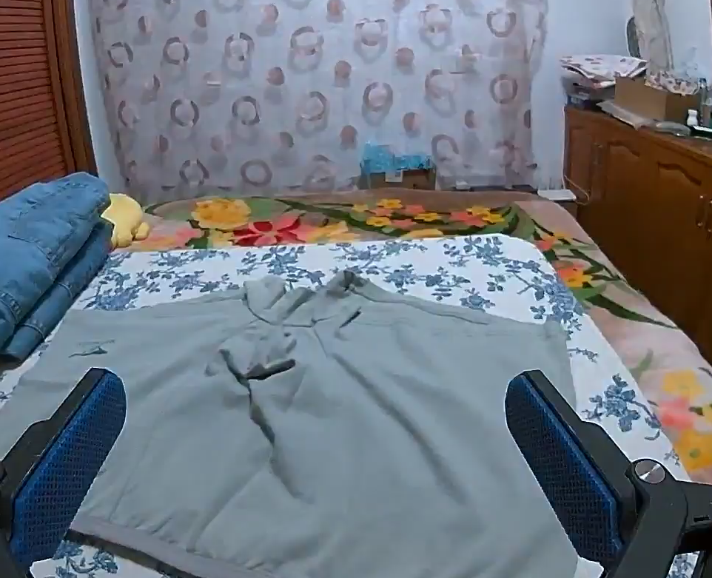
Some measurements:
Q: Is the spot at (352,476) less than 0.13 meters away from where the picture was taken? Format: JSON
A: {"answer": false}
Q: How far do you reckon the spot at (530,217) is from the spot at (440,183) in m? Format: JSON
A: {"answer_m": 0.80}
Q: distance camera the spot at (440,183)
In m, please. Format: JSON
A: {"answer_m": 2.06}
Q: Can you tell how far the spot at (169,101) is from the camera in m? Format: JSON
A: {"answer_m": 1.94}
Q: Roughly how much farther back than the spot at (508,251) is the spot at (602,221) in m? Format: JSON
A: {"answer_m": 1.24}
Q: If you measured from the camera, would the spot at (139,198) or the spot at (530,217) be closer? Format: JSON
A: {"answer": "spot at (530,217)"}
